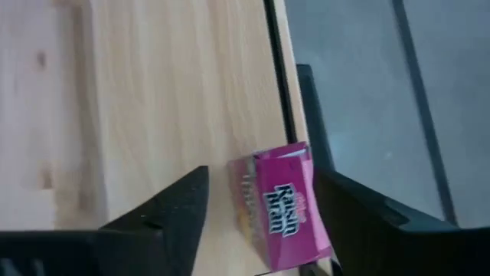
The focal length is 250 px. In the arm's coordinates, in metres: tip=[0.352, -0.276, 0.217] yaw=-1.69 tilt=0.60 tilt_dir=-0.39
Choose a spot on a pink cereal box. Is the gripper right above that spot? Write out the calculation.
Pink cereal box: pixel (283, 203)
Going straight down, the gripper lands at: (225, 187)
Offset right in the picture ≈ 0.022 m
Offset up in the picture ≈ -0.012 m
Picture right, in the arm's axes = (cos(yaw), sin(yaw)) = (cos(-1.69), sin(-1.69)) = (-0.119, -0.993)
Picture up, in the arm's axes = (-sin(yaw), cos(yaw)) = (0.993, -0.119)
Move = offset right × picture right + offset up × picture up = 0.022 × (-0.119, -0.993) + (-0.012) × (0.993, -0.119) = (-0.015, -0.020) m
New position = tip + move = (0.352, -0.276) + (-0.015, -0.020) = (0.337, -0.296) m
Distance to move = √((-0.015)² + (-0.020)²) = 0.025 m
Lined up (within 0.02 m)? 0.025 ≥ 0.02, so no
